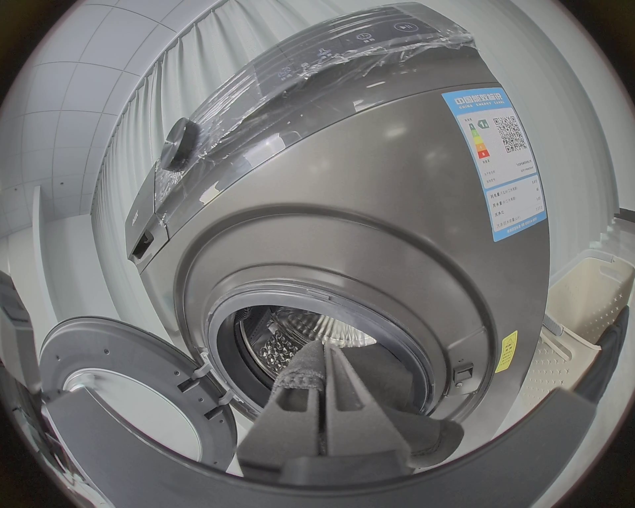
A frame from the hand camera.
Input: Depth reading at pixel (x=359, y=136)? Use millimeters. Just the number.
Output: 98
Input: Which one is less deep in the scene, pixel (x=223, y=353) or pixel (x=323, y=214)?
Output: pixel (x=323, y=214)
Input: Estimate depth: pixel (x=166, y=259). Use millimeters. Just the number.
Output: 192
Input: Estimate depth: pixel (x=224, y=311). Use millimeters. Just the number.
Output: 184
